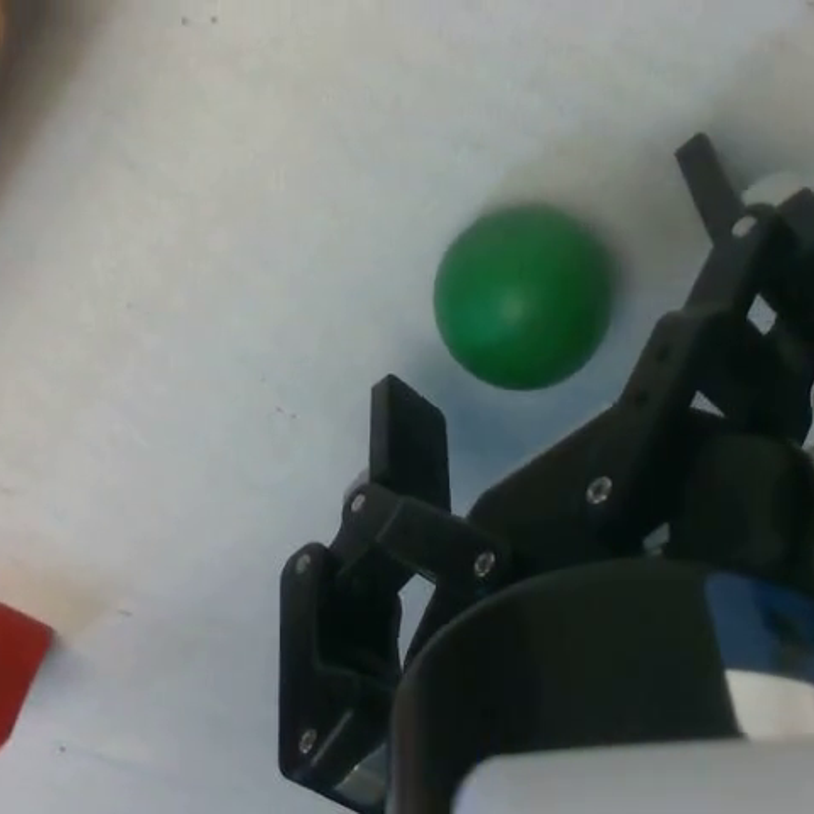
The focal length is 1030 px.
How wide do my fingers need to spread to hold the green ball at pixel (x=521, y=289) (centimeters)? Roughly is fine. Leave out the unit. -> 4
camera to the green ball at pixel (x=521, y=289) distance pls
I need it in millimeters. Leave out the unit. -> 232
